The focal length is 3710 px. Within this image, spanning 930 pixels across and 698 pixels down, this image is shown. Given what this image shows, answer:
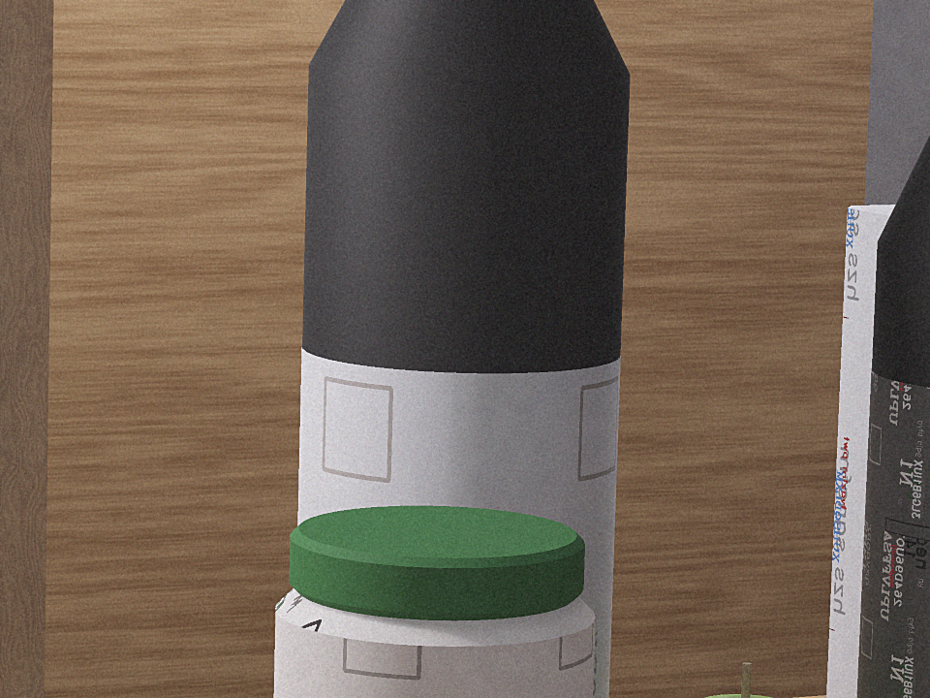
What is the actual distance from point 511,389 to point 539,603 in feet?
0.382

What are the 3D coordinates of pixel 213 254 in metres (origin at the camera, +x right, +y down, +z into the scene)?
(-0.168, -0.063, 2.479)

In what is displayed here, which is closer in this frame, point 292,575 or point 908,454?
point 292,575

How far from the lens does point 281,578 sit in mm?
2532

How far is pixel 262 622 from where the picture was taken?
253.0 cm

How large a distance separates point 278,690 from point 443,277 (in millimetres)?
136

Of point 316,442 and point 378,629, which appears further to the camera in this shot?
point 316,442

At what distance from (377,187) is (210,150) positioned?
1.497 meters

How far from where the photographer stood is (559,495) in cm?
99.5

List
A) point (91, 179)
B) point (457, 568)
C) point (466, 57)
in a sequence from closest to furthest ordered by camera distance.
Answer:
point (457, 568) → point (466, 57) → point (91, 179)

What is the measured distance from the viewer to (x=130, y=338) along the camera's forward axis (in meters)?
2.464

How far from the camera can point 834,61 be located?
264.9 cm

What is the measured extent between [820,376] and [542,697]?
1818 mm

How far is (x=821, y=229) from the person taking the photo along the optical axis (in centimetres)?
266.3

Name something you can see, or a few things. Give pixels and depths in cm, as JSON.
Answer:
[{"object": "jar", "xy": [434, 607], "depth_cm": 86.9}]

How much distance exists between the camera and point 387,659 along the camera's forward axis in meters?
0.869

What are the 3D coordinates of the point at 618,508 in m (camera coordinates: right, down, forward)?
(0.109, 0.113, 2.629)

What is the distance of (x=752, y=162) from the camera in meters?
2.633
